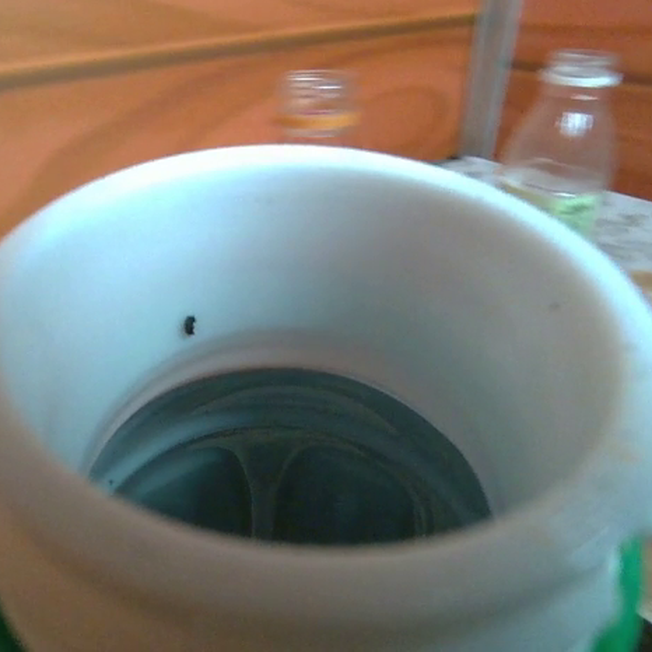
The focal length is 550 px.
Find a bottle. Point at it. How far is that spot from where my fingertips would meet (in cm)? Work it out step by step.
Where the fingertips would meet: at (272, 503), depth ≈ 9.6 cm
Bottle: at (558, 161), depth ≈ 35.4 cm
Forward = object depth - fingertip depth = 35.4 - 9.6 = 25.8 cm
Right of the fingertips ≈ 19.2 cm
Down from the fingertips ≈ -13.3 cm
Straight-line distance = √(forward² + right² + down²) = √(25.8² + 19.2² + (-13.3)²) = 34.8 cm
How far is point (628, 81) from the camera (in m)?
0.663
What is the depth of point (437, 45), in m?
0.737
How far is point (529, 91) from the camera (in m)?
0.762
